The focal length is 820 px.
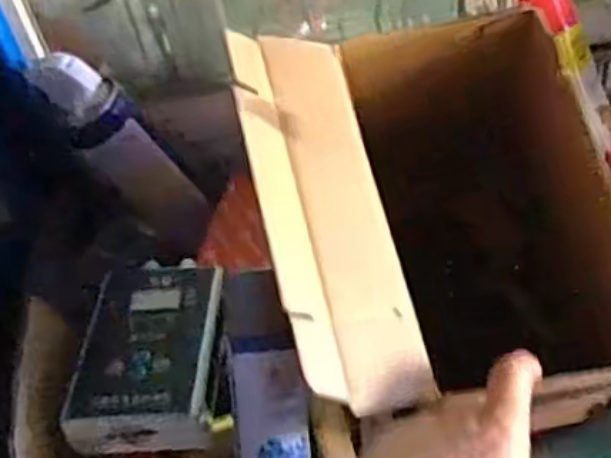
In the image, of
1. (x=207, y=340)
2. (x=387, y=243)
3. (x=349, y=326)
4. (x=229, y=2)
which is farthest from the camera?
(x=229, y=2)

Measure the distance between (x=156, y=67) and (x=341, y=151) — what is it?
12.25 inches

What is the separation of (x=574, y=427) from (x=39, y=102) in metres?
0.514

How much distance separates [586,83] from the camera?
0.767 metres

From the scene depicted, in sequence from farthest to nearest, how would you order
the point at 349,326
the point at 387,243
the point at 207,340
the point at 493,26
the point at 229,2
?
the point at 229,2, the point at 207,340, the point at 493,26, the point at 387,243, the point at 349,326

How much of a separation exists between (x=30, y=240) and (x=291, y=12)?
31.1cm

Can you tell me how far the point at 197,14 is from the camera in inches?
28.99

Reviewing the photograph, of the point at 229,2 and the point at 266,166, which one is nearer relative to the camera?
the point at 266,166

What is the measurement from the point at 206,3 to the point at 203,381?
0.339 m

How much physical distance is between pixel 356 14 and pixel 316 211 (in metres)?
0.326

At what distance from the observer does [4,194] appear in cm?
75.4

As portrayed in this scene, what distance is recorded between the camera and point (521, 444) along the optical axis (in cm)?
39.6

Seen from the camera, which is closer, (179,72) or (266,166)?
(266,166)

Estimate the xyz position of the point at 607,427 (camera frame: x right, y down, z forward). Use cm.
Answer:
(17.8, 11.8, 46.9)

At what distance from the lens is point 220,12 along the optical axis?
739 mm

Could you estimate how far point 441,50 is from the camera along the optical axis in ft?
1.828

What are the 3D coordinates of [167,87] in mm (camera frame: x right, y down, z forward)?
(-131, -136, 807)

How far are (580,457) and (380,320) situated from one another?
0.149m

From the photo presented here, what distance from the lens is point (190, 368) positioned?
587mm

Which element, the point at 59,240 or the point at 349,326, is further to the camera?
the point at 59,240

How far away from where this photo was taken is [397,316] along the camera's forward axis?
463 mm

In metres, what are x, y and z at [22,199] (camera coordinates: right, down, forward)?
(-0.249, -0.026, 0.754)

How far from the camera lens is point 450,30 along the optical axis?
0.553 metres
